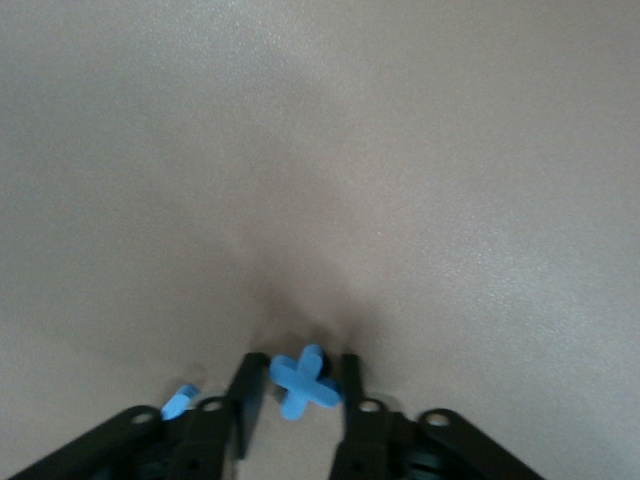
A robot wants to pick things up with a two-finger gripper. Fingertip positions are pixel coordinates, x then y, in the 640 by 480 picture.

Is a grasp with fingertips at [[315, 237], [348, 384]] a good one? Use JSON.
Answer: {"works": false, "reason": "finger_hits_object"}

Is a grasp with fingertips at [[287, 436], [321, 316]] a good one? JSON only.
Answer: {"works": true}

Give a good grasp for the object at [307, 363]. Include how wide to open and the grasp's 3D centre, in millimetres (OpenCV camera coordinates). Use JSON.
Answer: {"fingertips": [[251, 392], [358, 363]], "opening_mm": 45, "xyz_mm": [-8, 53, 153]}

